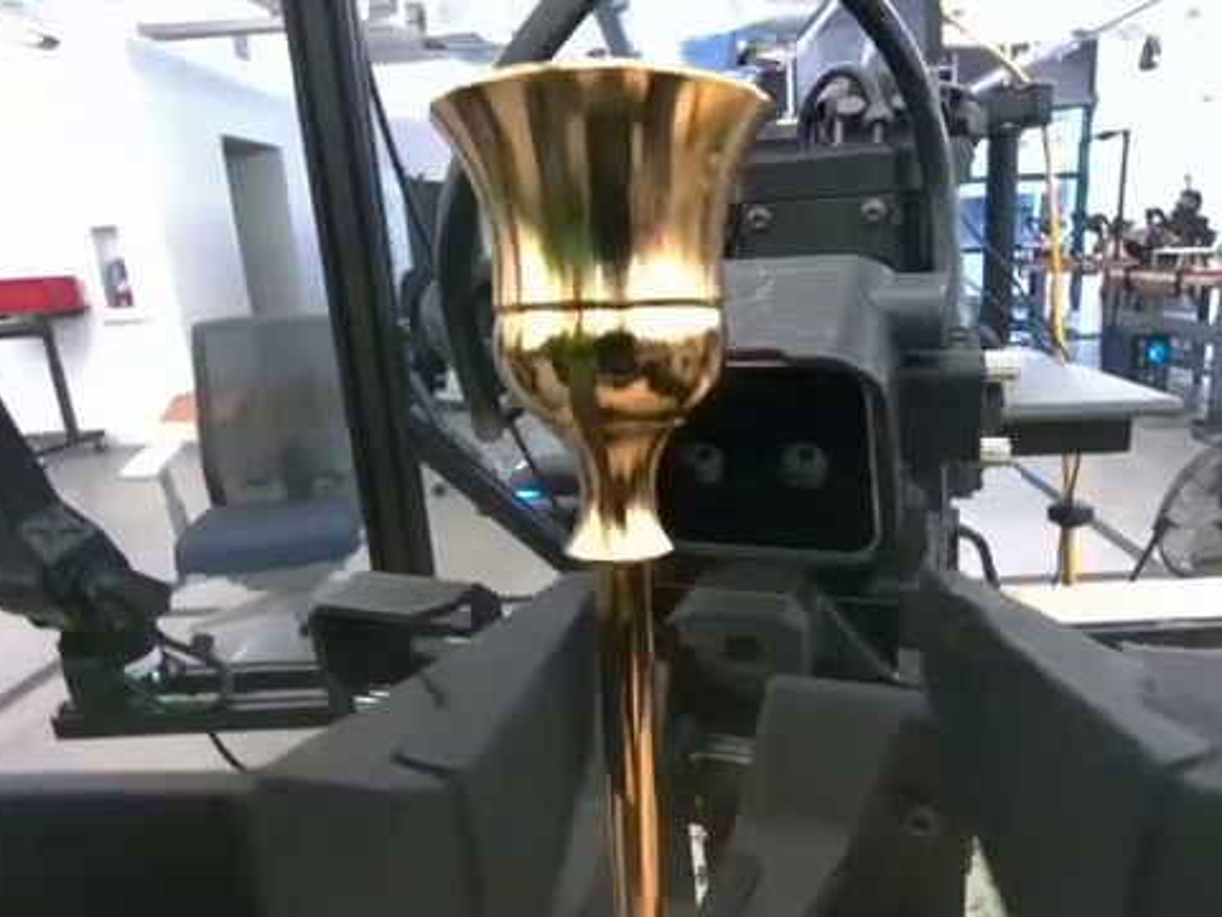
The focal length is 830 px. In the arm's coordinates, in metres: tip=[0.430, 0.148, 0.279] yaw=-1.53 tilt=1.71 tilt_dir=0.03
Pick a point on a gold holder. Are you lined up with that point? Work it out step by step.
Gold holder: pixel (602, 143)
Spot straight below the gripper: (776, 849)
Error right in the picture ≈ -0.016 m
Error up in the picture ≈ -0.017 m, ignoring height (the point only appears above the landing spot because of the viewpoint)
Picture right, in the arm's axes = (cos(yaw), sin(yaw)) = (cos(-1.53), sin(-1.53)) = (0.041, -0.999)
Picture up, in the arm's axes = (-sin(yaw), cos(yaw)) = (0.999, 0.041)
Move = error right × picture right + error up × picture up = -0.016 × (0.041, -0.999) + (-0.017) × (0.999, 0.041) = (-0.018, 0.015) m
Target = tip + move = (0.430, 0.148) + (-0.018, 0.015) = (0.412, 0.163) m
Distance to move = √((-0.018)² + 0.015²) = 0.023 m
Lined up (within 0.02 m)? 0.023 ≥ 0.02, so no
